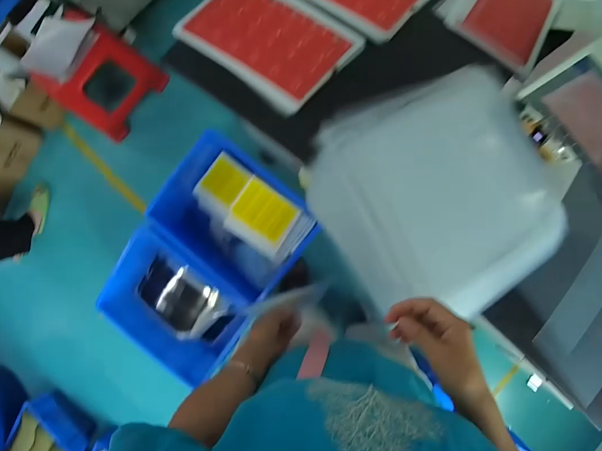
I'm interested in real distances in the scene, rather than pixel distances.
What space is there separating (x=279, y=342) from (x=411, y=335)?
29.6cm

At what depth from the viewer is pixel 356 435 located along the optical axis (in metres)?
0.257

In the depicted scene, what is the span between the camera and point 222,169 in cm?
120.4

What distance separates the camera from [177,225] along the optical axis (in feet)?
4.050

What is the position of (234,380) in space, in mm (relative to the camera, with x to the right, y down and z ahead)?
(-94, 209, 440)

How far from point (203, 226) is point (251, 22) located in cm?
92.9

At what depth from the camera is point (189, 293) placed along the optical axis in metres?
1.253

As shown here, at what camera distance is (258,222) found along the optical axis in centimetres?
113.0

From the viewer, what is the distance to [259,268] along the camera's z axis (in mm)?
1268

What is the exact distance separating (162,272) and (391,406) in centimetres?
116.8

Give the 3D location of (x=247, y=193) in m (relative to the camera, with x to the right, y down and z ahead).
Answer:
(-0.175, -0.105, 1.143)

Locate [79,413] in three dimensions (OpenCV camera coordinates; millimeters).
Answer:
(-1142, 892, 1319)

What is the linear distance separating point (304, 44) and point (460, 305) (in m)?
0.481

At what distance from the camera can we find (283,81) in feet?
1.768

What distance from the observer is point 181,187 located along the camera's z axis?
3.862 feet

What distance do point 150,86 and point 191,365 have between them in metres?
1.149

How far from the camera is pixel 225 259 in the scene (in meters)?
1.339
